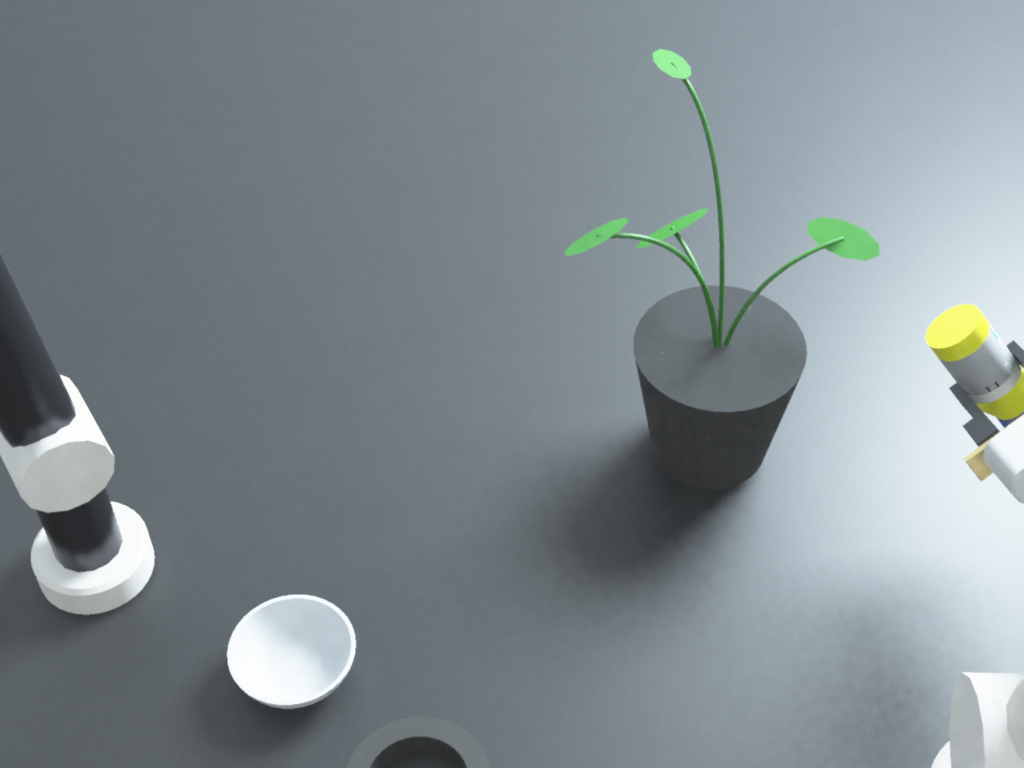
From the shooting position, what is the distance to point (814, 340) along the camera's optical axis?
1.48 m

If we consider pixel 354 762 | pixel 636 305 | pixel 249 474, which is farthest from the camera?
pixel 636 305

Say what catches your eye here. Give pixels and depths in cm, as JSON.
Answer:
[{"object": "bowl", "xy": [291, 651], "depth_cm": 126.1}]

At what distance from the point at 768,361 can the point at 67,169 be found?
31.38 inches

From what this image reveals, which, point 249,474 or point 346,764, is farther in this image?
point 249,474

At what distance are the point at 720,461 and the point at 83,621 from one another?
1.767 feet

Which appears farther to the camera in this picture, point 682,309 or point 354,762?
point 682,309

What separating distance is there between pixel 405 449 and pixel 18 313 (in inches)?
16.44

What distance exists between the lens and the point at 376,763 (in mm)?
1182

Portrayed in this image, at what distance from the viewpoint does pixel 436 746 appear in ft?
3.92

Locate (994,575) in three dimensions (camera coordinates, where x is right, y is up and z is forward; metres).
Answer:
(0.395, -0.157, 1.300)

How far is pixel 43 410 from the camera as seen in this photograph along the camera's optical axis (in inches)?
44.72

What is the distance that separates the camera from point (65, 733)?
1.22 metres

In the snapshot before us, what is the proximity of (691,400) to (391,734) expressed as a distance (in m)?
0.35

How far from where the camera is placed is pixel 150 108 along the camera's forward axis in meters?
1.73

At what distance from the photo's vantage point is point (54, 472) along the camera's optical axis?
1.17 m

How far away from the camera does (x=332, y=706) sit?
4.043 feet

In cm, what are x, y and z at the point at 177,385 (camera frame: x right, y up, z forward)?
(-30.7, -0.1, 145.7)
